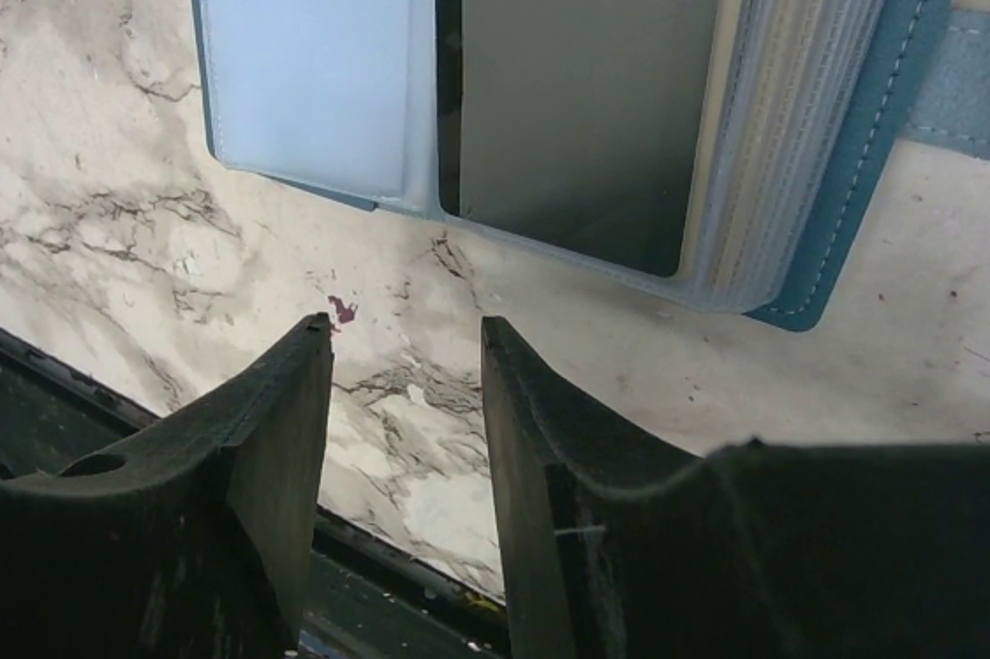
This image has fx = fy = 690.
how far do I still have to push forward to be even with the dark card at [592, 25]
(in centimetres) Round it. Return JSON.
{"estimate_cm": 2}
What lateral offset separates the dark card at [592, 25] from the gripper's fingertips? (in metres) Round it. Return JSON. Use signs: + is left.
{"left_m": -0.03}
